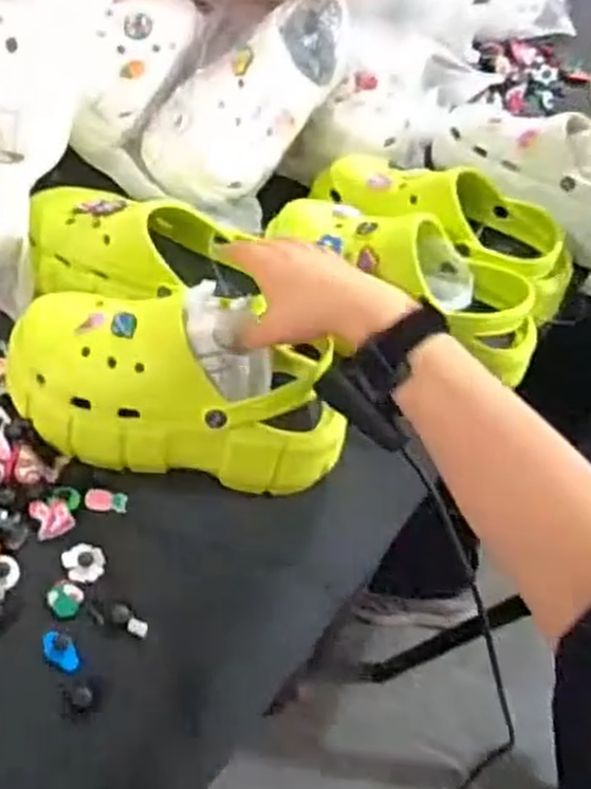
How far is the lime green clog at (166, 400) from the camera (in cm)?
59.7
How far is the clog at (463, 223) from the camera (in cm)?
75.7
